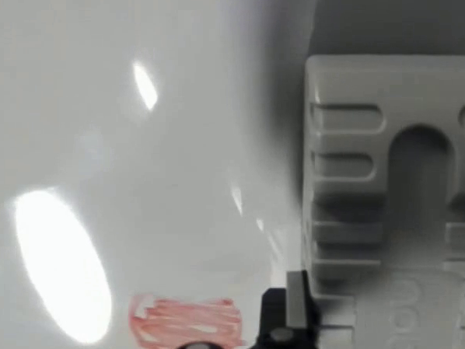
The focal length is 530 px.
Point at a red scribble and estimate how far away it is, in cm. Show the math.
Location: (176, 322)
Edges: (130, 326), (241, 326)
Size in pixels = 241 − 130 = 111 px
Real size ≈ 4.2 cm
Distance = focal length × real size / size in pixels = 530 × 4.2 / 111 = 20.1 cm
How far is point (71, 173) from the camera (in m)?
0.170
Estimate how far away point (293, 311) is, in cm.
14.1
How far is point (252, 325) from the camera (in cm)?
20.6
